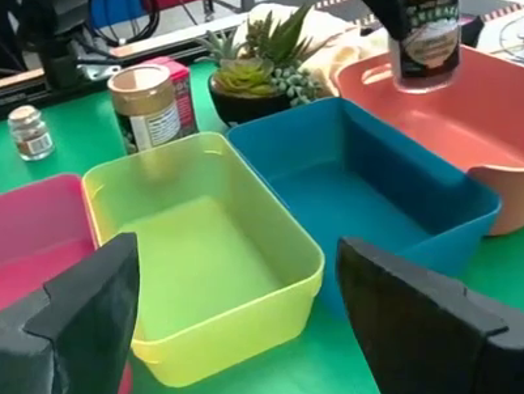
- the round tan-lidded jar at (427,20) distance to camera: 35.7 cm
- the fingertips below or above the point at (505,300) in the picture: above
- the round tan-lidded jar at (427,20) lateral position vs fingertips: right: 17.8 cm
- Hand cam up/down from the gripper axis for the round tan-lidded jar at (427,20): up
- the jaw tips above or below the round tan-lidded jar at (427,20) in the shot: below
